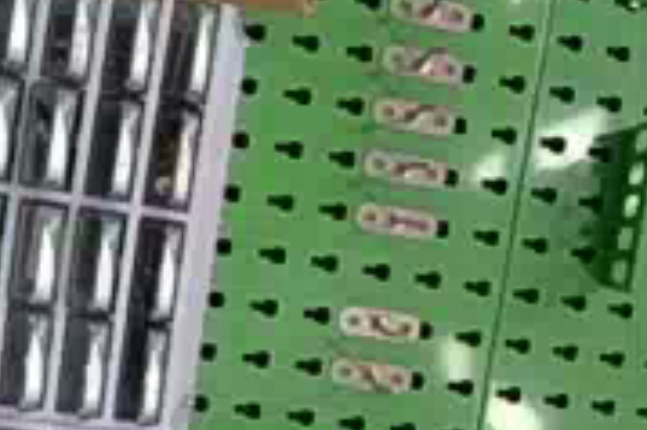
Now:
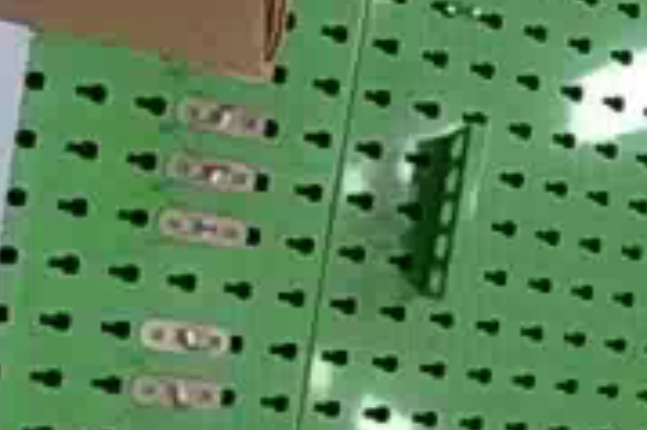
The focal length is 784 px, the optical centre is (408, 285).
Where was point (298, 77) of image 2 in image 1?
[485, 77]
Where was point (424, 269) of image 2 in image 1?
[605, 261]
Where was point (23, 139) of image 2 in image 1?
[238, 140]
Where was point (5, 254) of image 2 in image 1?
[222, 246]
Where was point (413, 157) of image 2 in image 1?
[595, 150]
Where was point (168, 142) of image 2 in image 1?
[365, 141]
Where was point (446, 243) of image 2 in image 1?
[629, 236]
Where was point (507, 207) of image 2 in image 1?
out of view
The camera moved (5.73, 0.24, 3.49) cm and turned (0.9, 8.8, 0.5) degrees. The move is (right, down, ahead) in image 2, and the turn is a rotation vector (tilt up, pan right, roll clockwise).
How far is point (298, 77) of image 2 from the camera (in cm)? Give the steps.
In image 1: (485, 77)
Lens distortion: small
Corrected for the turn = (485, 77) rotated by (-0.9, -8.8, -0.5) degrees = (362, 91)
Parallax in x = 362 − 298 = 64 px
Pixels from centre = 362 − 408 = -46 px
Depth = (focal length × move right − pixels from centre × move ahead) ÷ parallax = (784 × 5.73 − (-46) × 3.49) ÷ 64 = (4492.32 − (-160.54)) ÷ 64 = 4652.86 ÷ 64 = 72.7 cm
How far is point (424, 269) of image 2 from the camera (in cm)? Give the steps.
In image 1: (605, 261)
Lens distortion: small
Corrected for the turn = (605, 261) rotated by (-0.9, -8.8, -0.5) degrees = (481, 273)
Parallax in x = 481 − 424 = 57 px
Pixels from centre = 481 − 408 = 73 px
Depth = (focal length × move right − pixels from centre × move ahead) ÷ parallax = (784 × 5.73 − 73 × 3.49) ÷ 57 = (4492.32 − 254.77) ÷ 57 = 4237.55 ÷ 57 = 74.3 cm
